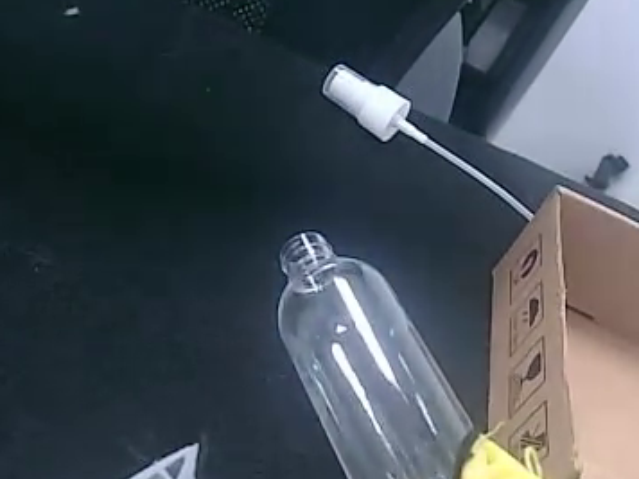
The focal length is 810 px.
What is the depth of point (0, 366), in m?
0.25
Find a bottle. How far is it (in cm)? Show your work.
Position in the image: (397, 427)
Opposite edges: (314, 405), (426, 352)
Size in pixels = sqrt((426 - 314)**2 + (405 - 352)**2) = 124 px
Actual size ~ 3.9 cm
Depth = focal length * actual size / size in pixels = 810 * 3.9 / 124 = 25.5 cm
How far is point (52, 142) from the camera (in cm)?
31.8
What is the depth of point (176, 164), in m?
0.34
